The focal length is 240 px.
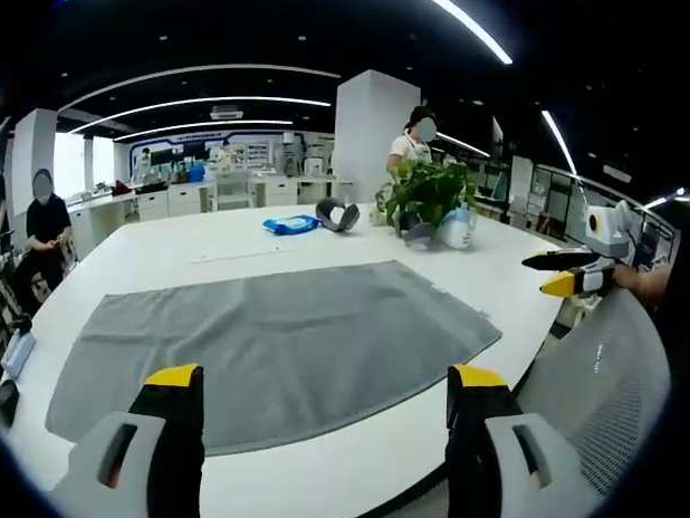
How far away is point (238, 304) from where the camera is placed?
362 mm

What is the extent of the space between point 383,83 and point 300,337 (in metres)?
3.92

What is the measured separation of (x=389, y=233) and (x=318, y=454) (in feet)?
2.46

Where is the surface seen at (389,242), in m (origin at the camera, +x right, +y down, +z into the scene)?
(0.140, -0.051, 0.743)

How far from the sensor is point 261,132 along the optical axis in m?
5.33

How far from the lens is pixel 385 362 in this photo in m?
0.28

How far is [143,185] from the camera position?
1.98m

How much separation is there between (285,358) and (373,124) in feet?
11.76

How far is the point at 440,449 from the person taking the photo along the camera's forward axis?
163 millimetres

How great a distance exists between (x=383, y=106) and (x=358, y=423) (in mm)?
3856

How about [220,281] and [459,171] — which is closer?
[220,281]

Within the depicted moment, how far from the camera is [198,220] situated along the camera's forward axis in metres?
0.85

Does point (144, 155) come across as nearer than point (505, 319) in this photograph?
No

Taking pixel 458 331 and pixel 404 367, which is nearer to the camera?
pixel 404 367

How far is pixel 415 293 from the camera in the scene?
454 millimetres

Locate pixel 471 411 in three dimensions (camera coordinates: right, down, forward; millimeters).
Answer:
(48, 57, 65)

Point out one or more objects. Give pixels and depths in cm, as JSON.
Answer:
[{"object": "white counter", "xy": [187, 252], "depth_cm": 53.7}]

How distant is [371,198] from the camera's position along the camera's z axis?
3397 mm
